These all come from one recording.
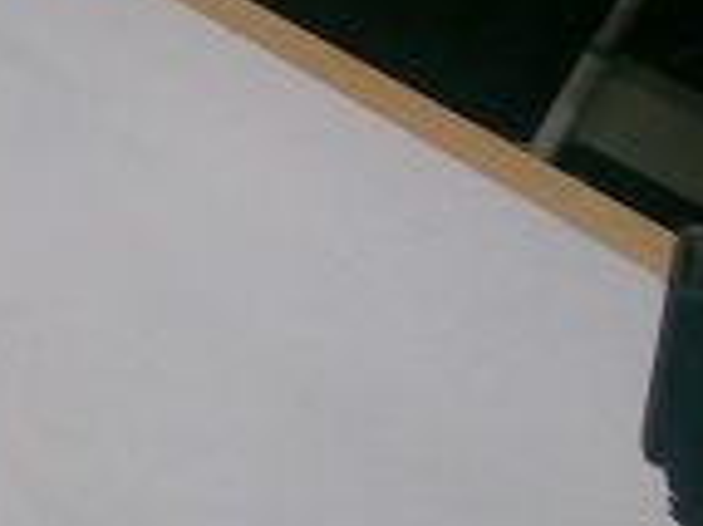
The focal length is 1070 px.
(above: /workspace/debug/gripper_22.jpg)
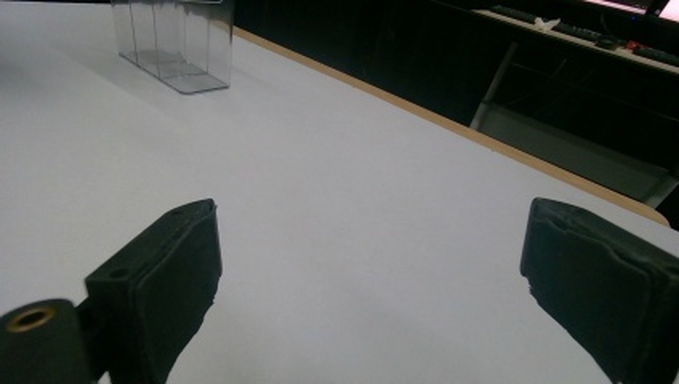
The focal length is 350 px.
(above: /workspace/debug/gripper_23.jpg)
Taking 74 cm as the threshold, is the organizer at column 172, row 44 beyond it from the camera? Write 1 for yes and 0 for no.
0

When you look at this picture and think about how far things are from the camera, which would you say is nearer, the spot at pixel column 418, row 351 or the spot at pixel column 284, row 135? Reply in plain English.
the spot at pixel column 418, row 351

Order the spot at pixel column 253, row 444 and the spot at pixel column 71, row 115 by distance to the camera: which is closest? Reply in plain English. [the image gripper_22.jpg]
Closer: the spot at pixel column 253, row 444

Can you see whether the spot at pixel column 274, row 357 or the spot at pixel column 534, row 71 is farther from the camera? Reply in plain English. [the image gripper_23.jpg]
The spot at pixel column 534, row 71 is further away.

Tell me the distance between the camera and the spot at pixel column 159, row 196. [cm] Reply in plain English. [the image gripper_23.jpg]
The spot at pixel column 159, row 196 sits about 21.9 cm away.

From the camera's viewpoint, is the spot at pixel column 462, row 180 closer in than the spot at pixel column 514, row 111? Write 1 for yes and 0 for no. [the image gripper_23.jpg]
1

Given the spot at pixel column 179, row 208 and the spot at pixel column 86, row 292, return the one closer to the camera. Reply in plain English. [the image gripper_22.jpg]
Closer: the spot at pixel column 86, row 292

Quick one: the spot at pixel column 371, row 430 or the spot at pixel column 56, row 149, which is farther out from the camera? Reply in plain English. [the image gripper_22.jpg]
The farther one is the spot at pixel column 56, row 149.

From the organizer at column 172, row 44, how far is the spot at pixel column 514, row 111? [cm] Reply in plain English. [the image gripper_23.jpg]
The distance is about 159.2 cm.

